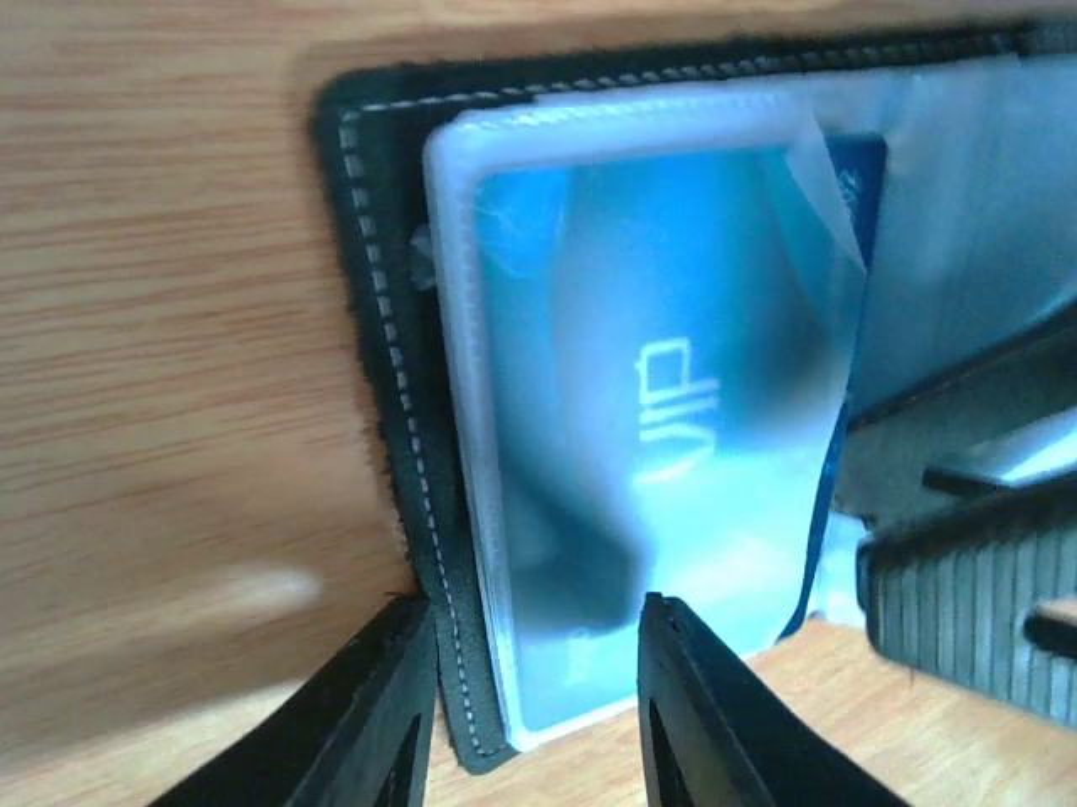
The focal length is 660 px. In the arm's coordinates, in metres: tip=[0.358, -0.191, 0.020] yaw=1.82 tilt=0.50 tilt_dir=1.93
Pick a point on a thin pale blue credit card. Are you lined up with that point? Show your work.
Thin pale blue credit card: pixel (670, 357)
Spot straight below the gripper: (536, 629)
Offset right in the image ≈ 0.018 m
Offset up in the image ≈ 0.040 m
Image right, in the arm's axes = (cos(yaw), sin(yaw)) = (cos(1.82), sin(1.82)) = (-0.247, 0.969)
Image up, in the arm's axes = (-sin(yaw), cos(yaw)) = (-0.969, -0.247)
Move = offset right × image right + offset up × image up = 0.018 × (-0.247, 0.969) + 0.040 × (-0.969, -0.247) = (-0.043, 0.008) m
Goal = tip + move = (0.358, -0.191) + (-0.043, 0.008) = (0.315, -0.183) m
Distance to move = √((-0.043)² + 0.008²) = 0.044 m
Lined up (within 0.02 m)? 0.044 ≥ 0.02, so no
